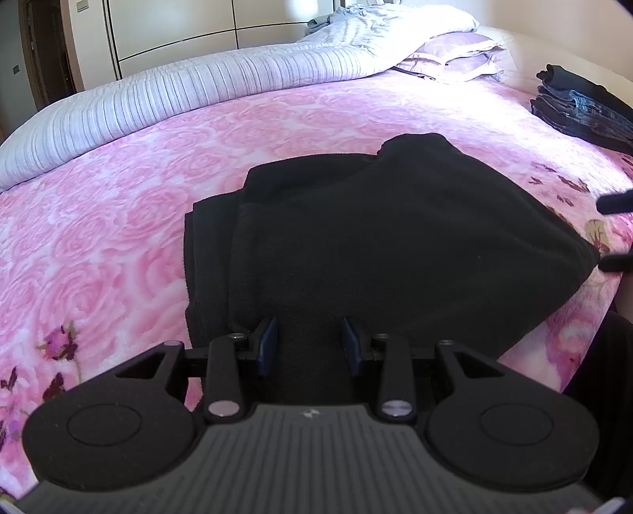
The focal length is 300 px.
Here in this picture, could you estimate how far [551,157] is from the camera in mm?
391

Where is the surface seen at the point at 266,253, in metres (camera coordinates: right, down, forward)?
(-0.033, 0.002, 0.220)

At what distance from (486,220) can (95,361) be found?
0.333m

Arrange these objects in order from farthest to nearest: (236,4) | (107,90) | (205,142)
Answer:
(236,4) > (107,90) > (205,142)

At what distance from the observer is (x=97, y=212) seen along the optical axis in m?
0.326

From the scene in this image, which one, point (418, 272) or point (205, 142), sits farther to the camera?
point (205, 142)

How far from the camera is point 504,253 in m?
0.198

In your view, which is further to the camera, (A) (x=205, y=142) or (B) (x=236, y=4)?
(B) (x=236, y=4)

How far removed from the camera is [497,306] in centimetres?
16.5

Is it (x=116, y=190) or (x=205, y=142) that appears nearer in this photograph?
(x=116, y=190)

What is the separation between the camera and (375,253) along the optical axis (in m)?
0.209

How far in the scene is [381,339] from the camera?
10.3 centimetres

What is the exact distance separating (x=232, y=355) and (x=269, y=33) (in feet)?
6.586

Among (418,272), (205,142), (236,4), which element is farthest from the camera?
(236,4)

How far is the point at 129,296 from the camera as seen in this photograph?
0.671 ft

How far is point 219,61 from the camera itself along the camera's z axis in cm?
62.6

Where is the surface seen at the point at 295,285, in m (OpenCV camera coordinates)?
(-0.010, 0.023, 0.195)

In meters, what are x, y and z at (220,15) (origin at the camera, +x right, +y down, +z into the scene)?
(-0.538, -1.405, 1.277)

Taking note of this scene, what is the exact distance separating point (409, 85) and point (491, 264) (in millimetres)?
734

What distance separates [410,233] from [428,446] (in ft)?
0.625

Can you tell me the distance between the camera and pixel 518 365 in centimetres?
14.5

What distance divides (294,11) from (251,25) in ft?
1.020
